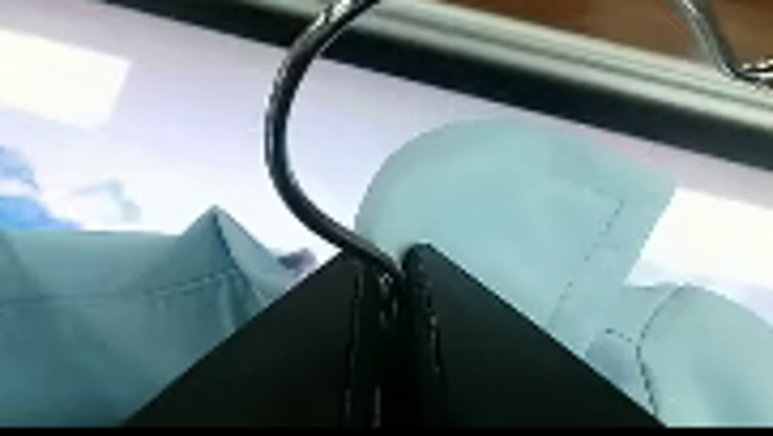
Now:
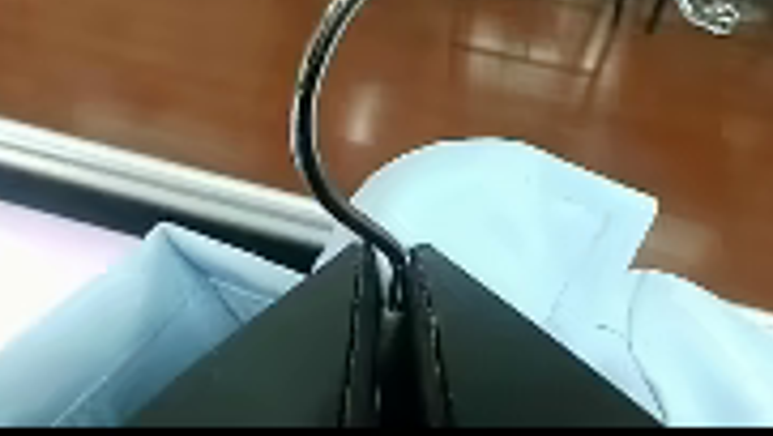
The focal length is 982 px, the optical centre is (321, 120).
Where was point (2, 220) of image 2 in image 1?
[90, 15]
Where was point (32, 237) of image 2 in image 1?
[121, 31]
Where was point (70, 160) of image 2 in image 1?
out of view
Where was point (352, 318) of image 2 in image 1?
on the gripper
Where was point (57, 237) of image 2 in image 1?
[146, 31]
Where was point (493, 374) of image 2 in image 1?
on the gripper
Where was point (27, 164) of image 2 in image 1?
out of view
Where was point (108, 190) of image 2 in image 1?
out of view
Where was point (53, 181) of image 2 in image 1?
out of view
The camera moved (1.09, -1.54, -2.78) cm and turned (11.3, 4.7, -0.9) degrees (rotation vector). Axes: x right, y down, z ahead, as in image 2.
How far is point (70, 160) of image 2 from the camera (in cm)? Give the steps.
Match in image 1: out of view, so can't triangulate
Depth by eye ≈ 85.6 cm
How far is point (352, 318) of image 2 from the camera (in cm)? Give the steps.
Match in image 1: it moves with the camera, so can't triangulate
Depth by eye ≈ 13.2 cm
